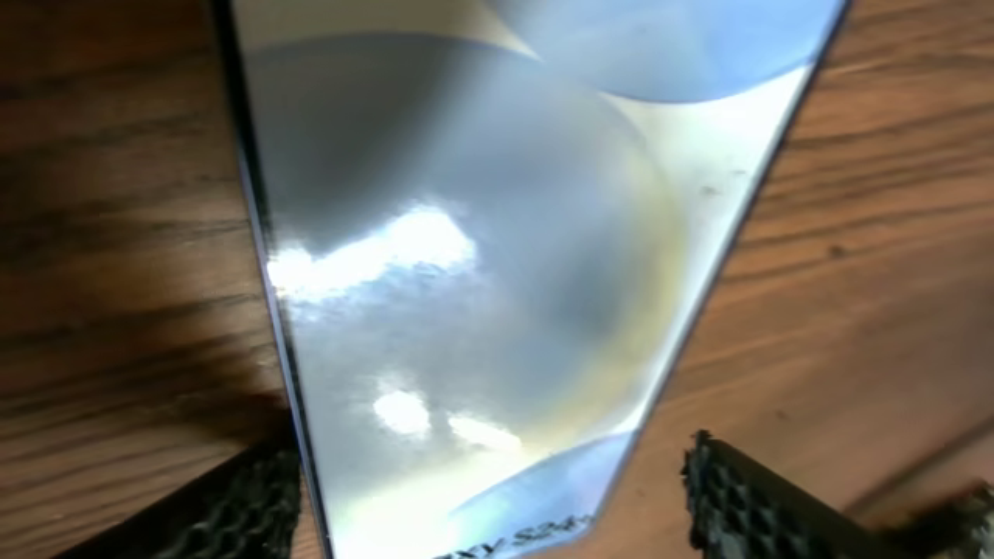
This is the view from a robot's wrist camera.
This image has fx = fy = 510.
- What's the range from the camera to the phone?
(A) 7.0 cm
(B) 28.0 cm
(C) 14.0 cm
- A
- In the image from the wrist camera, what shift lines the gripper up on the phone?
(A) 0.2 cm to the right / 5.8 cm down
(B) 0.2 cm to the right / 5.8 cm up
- B
